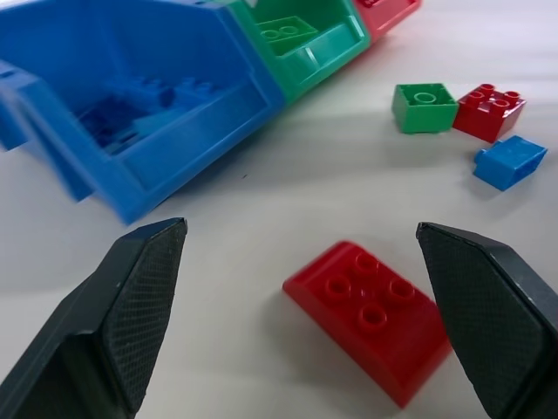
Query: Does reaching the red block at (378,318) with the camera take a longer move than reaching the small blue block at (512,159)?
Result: no
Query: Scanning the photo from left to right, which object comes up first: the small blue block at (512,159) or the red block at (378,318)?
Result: the red block
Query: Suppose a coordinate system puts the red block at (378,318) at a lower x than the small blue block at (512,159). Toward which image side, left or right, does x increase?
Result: right
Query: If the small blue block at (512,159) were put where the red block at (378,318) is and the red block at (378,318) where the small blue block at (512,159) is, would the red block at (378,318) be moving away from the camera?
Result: yes
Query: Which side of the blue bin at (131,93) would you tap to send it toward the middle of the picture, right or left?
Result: left
